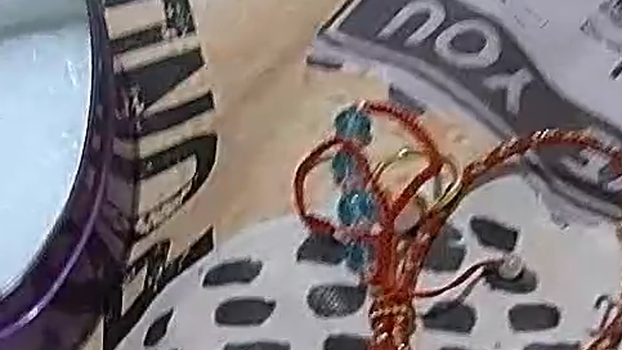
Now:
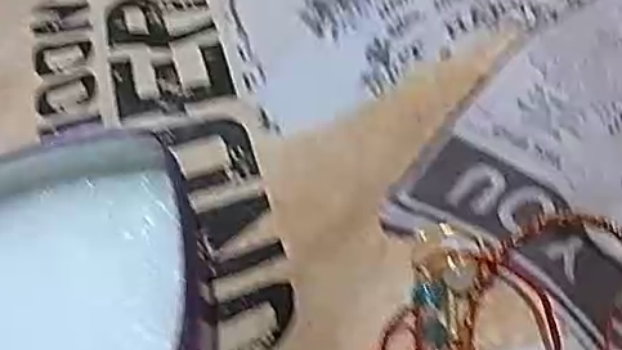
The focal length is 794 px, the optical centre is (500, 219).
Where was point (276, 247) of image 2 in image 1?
[205, 100]
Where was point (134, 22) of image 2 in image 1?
out of view
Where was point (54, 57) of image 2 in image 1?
out of view
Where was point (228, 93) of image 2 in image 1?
out of view
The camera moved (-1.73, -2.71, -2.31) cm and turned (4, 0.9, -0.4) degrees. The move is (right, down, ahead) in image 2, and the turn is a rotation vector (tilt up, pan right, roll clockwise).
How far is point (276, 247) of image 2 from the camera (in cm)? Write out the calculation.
In image 1: (205, 100)
Lens distortion: too large to triangulate
Depth by eye ≈ 22.8 cm
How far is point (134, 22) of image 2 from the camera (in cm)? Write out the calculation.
In image 1: out of view, so can't triangulate
Depth by eye ≈ 26.1 cm
